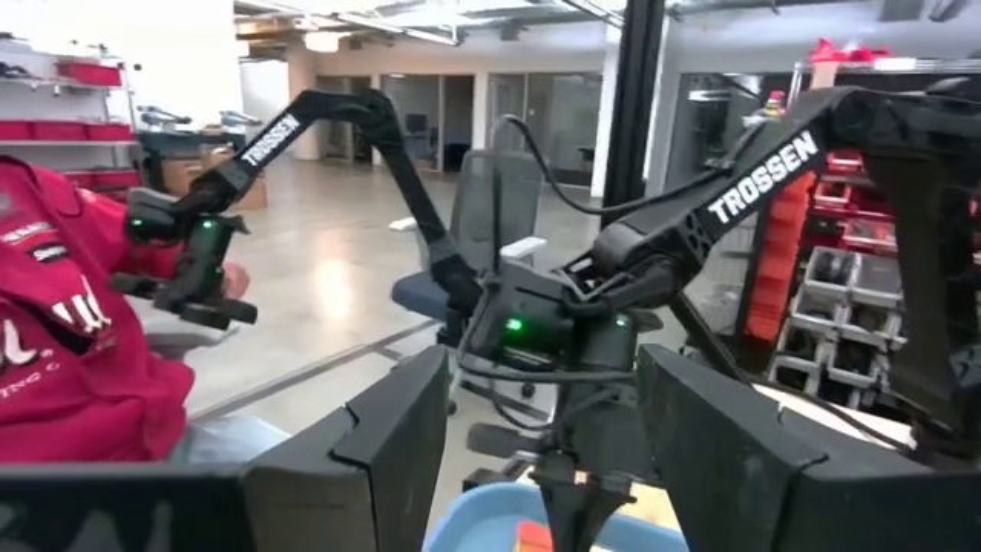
How far forward of the tool tip is the tray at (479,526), along the tool axis in millimetres? Reply in plain English.
Along the gripper's pointing direction, the tray lies ahead of the fingertips by 243 mm.
What lateral correction lines the TCP up with the tray in millimetres? Reply in plain English.
Taken left-right from the claw, the tray is located 24 mm left.
on the wrist cam picture how far up or down is the tray from where the fingers aim
Report lengths in millimetres. Reply in plain English.
To line the gripper up with the tray in its own frame, it must move 313 mm down.
